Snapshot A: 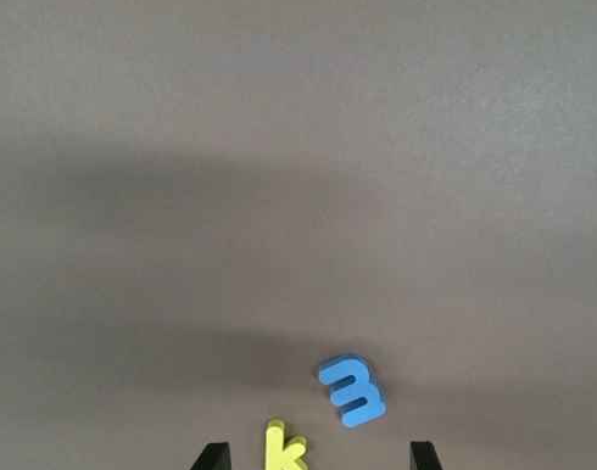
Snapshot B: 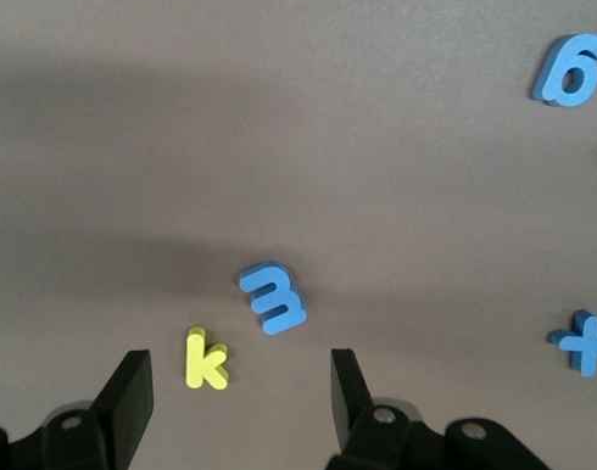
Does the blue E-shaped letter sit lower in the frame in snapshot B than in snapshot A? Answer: no
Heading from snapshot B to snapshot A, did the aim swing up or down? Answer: up
